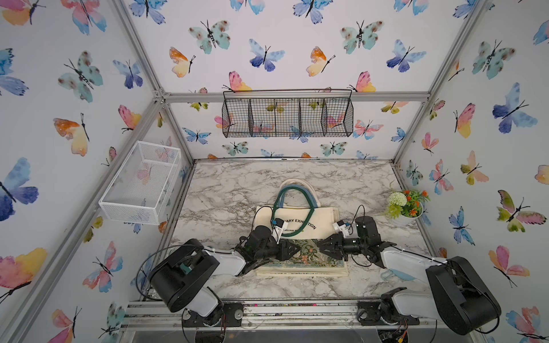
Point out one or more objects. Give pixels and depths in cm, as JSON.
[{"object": "blue handled canvas tote bag", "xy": [282, 197], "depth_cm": 103.6}]
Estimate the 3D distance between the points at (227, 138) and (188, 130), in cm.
29.1
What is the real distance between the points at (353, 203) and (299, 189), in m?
0.274
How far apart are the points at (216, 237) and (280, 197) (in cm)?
34.0
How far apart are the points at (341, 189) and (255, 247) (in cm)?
59.7
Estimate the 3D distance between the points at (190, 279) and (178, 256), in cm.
6.2
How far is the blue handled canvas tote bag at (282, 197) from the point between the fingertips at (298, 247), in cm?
27.0
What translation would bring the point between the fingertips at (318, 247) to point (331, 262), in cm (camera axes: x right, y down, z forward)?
4.6, 5.5, -1.2
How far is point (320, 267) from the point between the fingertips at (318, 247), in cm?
8.8
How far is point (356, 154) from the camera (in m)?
1.251
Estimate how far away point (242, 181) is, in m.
1.144
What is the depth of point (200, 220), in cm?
99.7
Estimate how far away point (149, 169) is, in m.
0.923
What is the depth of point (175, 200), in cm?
112.4
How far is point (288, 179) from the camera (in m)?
1.136
